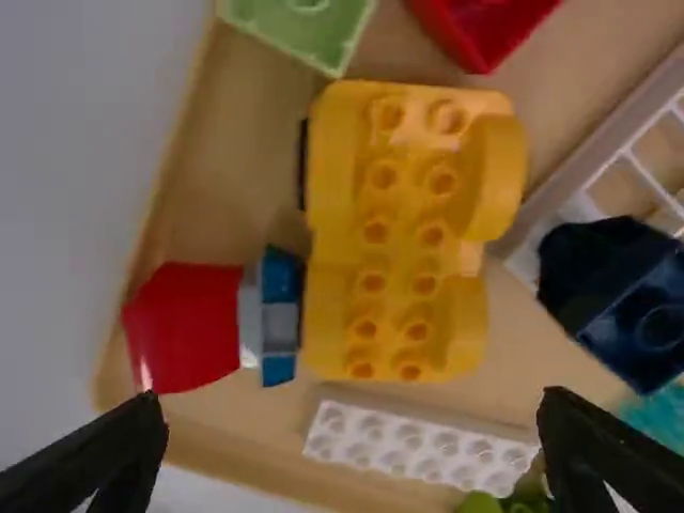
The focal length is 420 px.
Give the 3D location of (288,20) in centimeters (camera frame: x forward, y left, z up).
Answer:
(10.0, 1.5, 5.8)

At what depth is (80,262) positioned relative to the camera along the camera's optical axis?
15.1 cm

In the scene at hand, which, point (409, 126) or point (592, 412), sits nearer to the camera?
point (592, 412)

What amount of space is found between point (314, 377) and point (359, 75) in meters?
0.114

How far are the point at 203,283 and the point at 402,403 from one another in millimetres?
95

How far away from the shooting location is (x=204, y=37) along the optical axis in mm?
112

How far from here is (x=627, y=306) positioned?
0.108 meters

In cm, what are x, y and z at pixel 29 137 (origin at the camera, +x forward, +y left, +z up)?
(13.3, 10.4, 4.0)

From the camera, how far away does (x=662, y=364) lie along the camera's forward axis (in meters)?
0.112

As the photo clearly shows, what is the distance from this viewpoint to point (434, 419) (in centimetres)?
17.4

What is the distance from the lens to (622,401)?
0.180 metres

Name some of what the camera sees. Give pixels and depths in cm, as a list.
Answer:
- tray (247, 139): 13.2 cm
- slim white brick (417, 444): 17.6 cm

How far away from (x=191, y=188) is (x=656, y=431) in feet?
0.684

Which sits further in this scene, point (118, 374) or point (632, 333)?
point (118, 374)

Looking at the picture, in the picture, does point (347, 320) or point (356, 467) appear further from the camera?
point (356, 467)

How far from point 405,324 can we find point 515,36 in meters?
0.083

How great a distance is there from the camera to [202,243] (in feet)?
0.477

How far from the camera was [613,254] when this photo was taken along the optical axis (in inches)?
4.48
